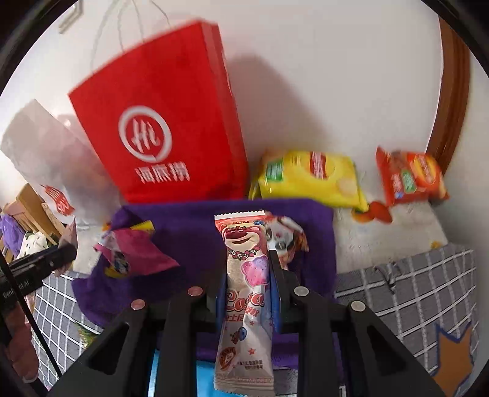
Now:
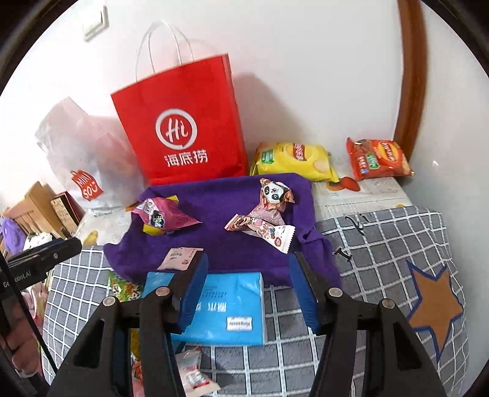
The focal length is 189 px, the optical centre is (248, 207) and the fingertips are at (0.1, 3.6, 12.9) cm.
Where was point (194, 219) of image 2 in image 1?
[172, 259]
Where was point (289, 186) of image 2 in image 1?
[302, 223]
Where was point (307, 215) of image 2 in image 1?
[325, 265]
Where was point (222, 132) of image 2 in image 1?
[205, 138]
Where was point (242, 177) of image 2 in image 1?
[238, 201]
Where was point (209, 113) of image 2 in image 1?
[186, 111]
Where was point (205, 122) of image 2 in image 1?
[181, 125]
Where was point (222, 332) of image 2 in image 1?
out of view
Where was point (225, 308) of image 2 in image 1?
out of view
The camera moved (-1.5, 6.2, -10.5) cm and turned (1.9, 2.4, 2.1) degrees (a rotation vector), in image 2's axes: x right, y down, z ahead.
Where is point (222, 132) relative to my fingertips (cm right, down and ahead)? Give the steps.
Same point in image 1: (205, 138)
Lens distortion: small
Corrected for the turn = (205, 138) rotated by (-1.9, -2.4, -2.1) degrees = (195, 146)
Parallax in x = 195 - 222 = -27 px
Pixels from centre = 195 - 248 = -53 px
Depth = (focal length * move right - pixels from centre * move ahead) / parallax = (189 * (-1.5) - (-53) * (-10.5)) / (-27) = (-283.5 - 556.5) / (-27) = -840 / (-27) = 31.1 cm
Right of the camera ≈ -4.6 cm
Down from the camera ≈ -13.3 cm
Offset = (right, down, depth) - fingertips = (-4.6, -13.3, 31.1) - (0.1, 3.6, 12.9) = (-4.7, -16.9, 18.2) cm
Between the fingers? no
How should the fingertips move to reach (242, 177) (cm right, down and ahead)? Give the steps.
Same point in image 1: (238, 201)
Lens distortion: small
Corrected for the turn = (238, 201) rotated by (-1.9, -2.4, -2.1) degrees = (230, 208)
Parallax in y = 208 - 177 = 31 px
Pixels from centre = 208 - 207 = 1 px
Depth = (focal length * move down - pixels from centre * move ahead) / parallax = (189 * 6.2 - 1 * (-10.5)) / 31 = (1171.8 - (-10.5)) / 31 = 1182.3 / 31 = 38.1 cm
Right of the camera ≈ -1.1 cm
Down from the camera ≈ -6.2 cm
Offset = (right, down, depth) - fingertips = (-1.1, -6.2, 38.1) - (0.1, 3.6, 12.9) = (-1.2, -9.8, 25.2) cm
Between the fingers? no
